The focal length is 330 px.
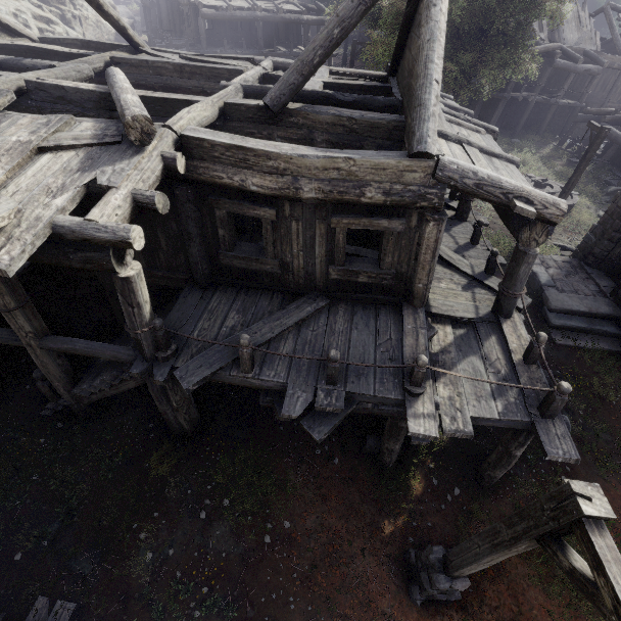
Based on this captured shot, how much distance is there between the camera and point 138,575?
19.6 feet

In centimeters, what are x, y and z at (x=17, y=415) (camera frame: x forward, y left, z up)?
(770, 680, -244)

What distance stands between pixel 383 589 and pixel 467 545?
2.40 meters

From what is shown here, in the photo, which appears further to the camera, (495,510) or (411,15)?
(411,15)

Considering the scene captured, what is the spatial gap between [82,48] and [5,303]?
1267 cm

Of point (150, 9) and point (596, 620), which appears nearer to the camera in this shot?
point (596, 620)

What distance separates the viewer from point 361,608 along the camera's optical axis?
5.92m

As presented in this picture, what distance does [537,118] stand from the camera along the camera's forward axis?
28.0 meters

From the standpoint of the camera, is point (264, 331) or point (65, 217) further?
point (264, 331)

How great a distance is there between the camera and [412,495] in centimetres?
723

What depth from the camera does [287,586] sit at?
6.08m

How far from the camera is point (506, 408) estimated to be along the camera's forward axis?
5766 millimetres

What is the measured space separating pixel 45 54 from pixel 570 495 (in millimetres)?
16780

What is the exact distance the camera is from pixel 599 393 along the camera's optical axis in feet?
32.0

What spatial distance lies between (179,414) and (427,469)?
5.82 m

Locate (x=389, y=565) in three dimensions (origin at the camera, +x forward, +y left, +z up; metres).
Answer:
(6.29, -1.53, -4.92)

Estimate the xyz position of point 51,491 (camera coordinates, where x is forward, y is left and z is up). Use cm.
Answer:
(673, 527, -370)

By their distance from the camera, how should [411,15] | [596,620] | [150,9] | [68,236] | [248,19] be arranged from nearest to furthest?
[68,236] → [596,620] → [411,15] → [248,19] → [150,9]

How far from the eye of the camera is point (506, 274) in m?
6.71

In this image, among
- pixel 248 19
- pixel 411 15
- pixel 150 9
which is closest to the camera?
pixel 411 15

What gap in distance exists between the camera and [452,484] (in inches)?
294

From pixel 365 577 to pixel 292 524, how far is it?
1.65 metres

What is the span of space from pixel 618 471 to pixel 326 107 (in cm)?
1146
